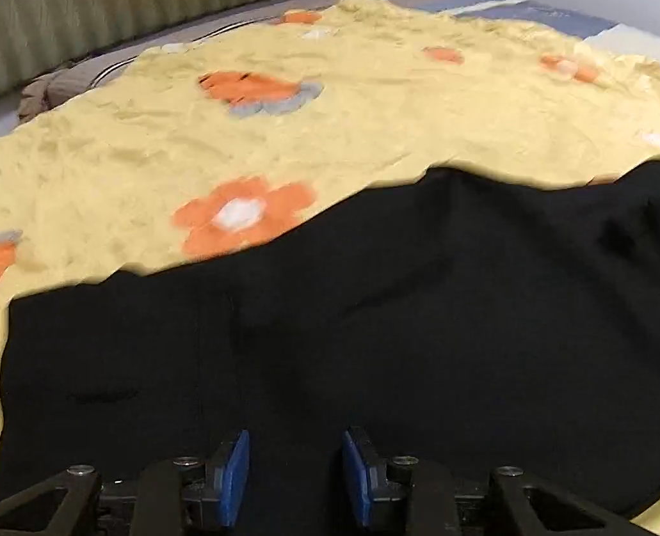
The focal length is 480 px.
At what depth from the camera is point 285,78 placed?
0.533 metres

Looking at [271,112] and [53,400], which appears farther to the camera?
[271,112]

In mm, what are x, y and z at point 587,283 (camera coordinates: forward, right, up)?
(210, 126, -4)

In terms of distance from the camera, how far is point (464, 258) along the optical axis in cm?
22.5

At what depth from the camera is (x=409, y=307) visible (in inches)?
7.94

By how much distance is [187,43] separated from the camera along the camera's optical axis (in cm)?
75.2

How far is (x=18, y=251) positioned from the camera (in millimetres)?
307

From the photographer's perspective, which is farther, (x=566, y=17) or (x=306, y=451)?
(x=566, y=17)

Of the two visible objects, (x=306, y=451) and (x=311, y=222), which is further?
(x=311, y=222)

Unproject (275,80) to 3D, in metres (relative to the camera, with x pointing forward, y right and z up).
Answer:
(0.529, -0.060, 0.221)

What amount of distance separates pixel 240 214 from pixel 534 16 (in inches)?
50.59

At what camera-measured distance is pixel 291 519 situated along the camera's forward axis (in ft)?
0.422

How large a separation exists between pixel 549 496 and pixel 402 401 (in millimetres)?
91

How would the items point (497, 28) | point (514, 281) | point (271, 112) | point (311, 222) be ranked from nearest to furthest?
point (514, 281) < point (311, 222) < point (271, 112) < point (497, 28)

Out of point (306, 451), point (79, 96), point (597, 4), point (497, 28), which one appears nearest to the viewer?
point (306, 451)

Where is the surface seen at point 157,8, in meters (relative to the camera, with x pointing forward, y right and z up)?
(1.199, -0.486, 0.780)

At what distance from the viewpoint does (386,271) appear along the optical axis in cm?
22.0

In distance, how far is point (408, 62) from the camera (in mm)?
558

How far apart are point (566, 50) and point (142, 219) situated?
2.369ft

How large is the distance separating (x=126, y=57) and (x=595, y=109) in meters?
0.902

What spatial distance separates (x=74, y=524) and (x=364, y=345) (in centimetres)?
13.6

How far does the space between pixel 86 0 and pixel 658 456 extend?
142.5cm

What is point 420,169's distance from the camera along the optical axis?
0.347 m
